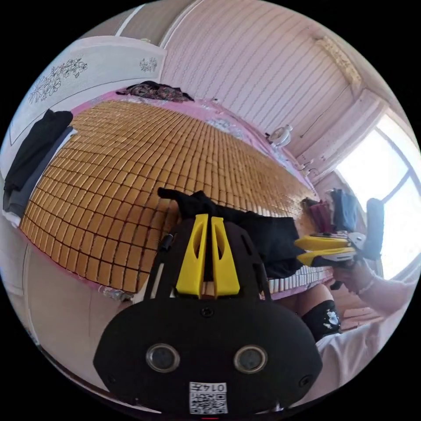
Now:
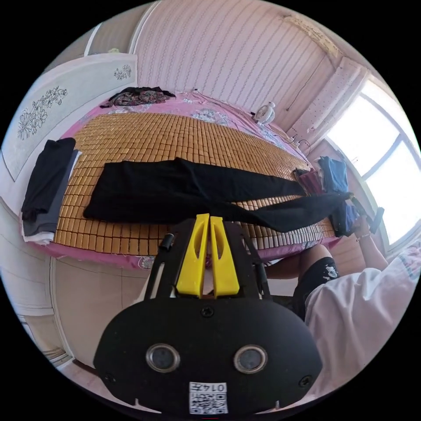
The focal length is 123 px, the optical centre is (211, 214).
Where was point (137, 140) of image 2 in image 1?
[138, 131]
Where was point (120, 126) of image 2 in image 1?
[127, 114]
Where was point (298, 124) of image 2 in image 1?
[309, 152]
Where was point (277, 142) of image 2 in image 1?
[288, 167]
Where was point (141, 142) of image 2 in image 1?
[143, 134]
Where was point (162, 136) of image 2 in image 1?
[169, 133]
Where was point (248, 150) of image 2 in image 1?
[261, 169]
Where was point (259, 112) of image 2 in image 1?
[275, 133]
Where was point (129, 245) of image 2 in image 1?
[89, 262]
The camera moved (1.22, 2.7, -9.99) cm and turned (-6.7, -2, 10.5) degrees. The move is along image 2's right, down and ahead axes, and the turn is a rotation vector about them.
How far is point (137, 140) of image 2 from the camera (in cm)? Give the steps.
Match in image 1: (138, 131)
Lens distortion: too large to triangulate
Depth ≈ 42.3 cm
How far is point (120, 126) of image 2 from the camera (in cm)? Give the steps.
Match in image 1: (127, 114)
Lens distortion: too large to triangulate
Depth ≈ 44.1 cm
